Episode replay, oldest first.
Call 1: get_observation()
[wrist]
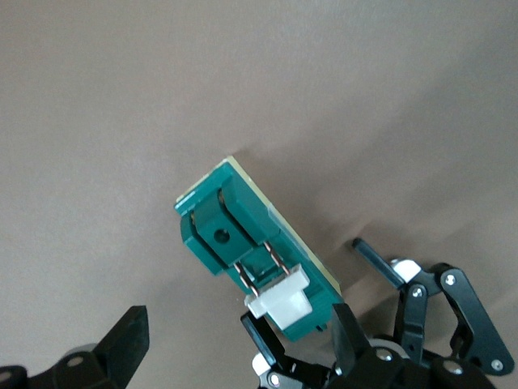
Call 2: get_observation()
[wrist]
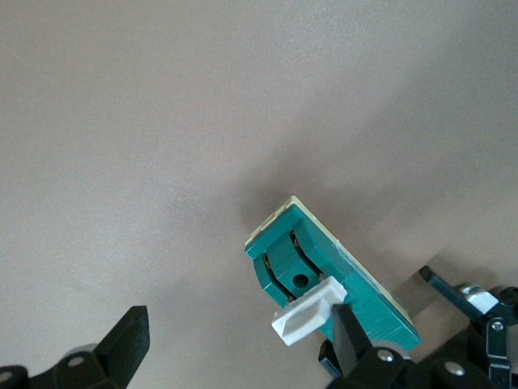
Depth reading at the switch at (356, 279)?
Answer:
Approx. 18.6 cm.
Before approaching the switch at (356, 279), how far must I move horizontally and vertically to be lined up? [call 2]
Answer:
Right: 6.8 cm; up: 0.7 cm.
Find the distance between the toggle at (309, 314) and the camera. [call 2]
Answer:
Approx. 15.8 cm.
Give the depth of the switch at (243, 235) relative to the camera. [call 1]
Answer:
Approx. 16.8 cm.
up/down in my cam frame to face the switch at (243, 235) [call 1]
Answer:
Up.
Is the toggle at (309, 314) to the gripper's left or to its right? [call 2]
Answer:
Right.
